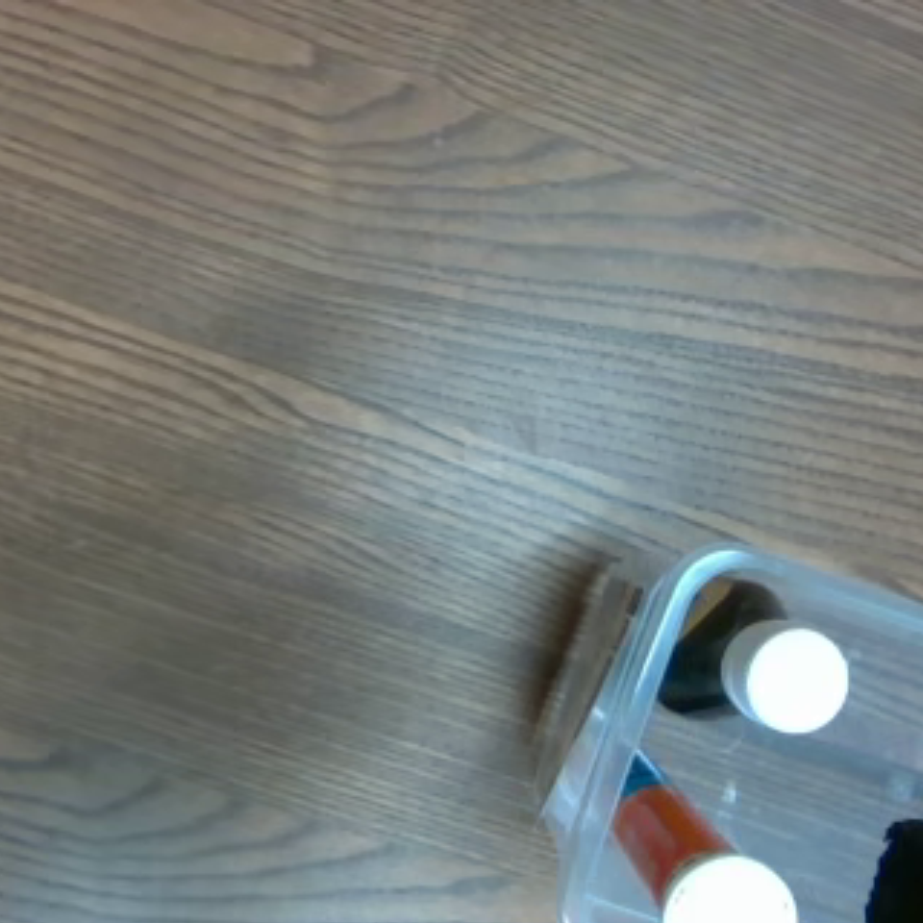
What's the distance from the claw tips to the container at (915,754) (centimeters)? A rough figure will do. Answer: 36 centimetres
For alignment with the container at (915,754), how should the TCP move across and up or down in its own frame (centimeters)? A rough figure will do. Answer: 21 centimetres to the right, 18 centimetres down
